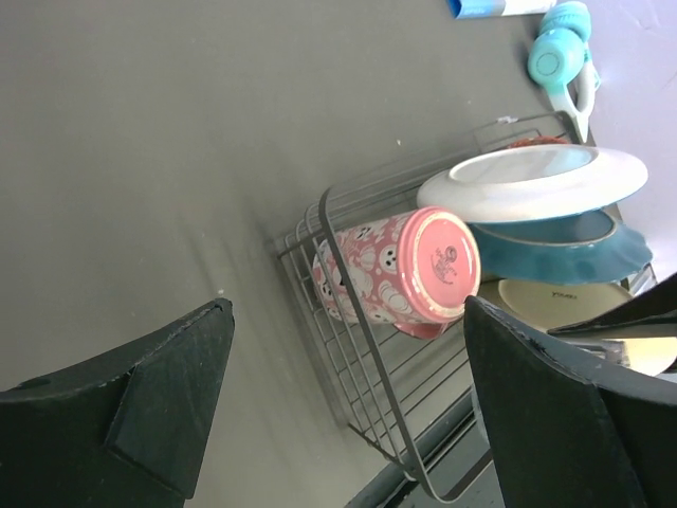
**Question:** Pixel column 578, row 377 — depth (centimeters)? Answer in a sentence.
**Answer:** The range from the camera to pixel column 578, row 377 is 7.8 centimetres.

**Question:** Quick one: depth of pixel column 450, row 153 (centimeters)? Answer in a sentence.
**Answer:** Along the camera's viewing axis, pixel column 450, row 153 is 54.0 centimetres out.

**Question:** Report the depth value at pixel column 337, row 213. (Unit: centimeters) Answer in a sentence.
**Answer:** The z-distance from the camera to pixel column 337, row 213 is 42.4 centimetres.

**Question:** how far away is pixel column 450, row 153 from pixel column 638, row 147
(Unit: centimeters) Answer in a sentence.
**Answer:** A straight line from pixel column 638, row 147 to pixel column 450, row 153 would be 48.9 centimetres long.

